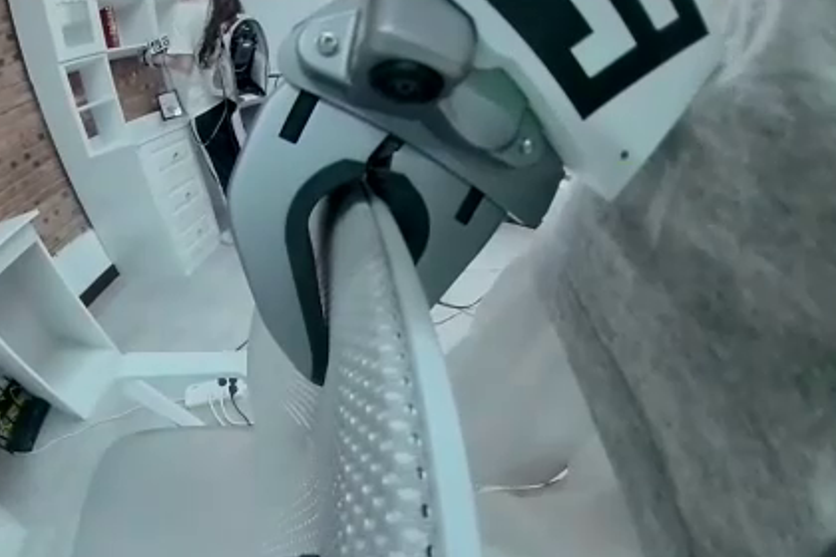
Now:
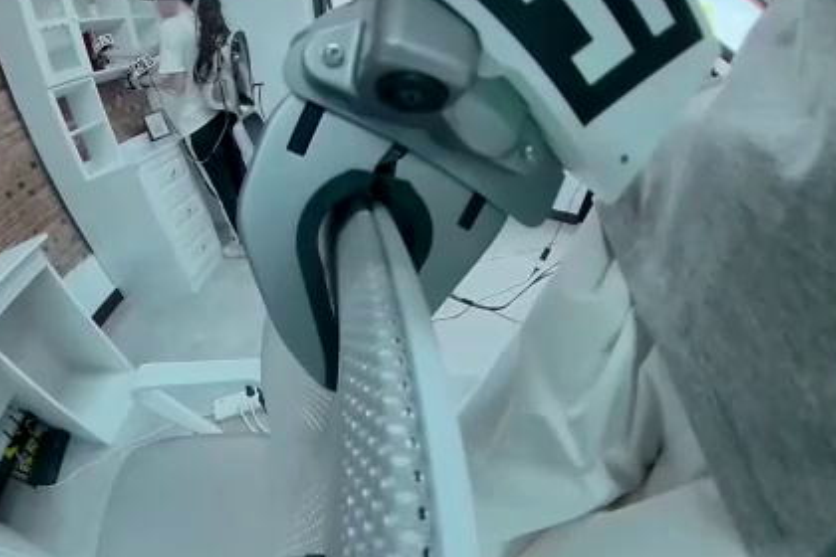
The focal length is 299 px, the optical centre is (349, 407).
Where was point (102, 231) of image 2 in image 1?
[102, 207]
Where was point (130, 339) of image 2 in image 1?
[120, 316]
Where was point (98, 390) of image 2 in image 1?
[80, 366]
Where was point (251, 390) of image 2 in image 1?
[223, 380]
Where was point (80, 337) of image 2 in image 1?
[66, 312]
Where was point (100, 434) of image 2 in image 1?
[76, 408]
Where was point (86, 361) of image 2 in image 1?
[71, 335]
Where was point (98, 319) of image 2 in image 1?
[88, 295]
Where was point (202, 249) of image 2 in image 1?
[198, 233]
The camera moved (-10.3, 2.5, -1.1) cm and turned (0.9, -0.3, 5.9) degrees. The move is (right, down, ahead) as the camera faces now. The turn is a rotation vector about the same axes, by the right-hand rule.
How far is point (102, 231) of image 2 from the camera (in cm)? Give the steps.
Same point in image 1: (102, 207)
Lens distortion: too large to triangulate
Depth by eye: about 118.9 cm
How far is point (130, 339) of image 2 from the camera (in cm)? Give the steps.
Same point in image 1: (120, 316)
Lens distortion: too large to triangulate
Depth by eye: about 139.3 cm
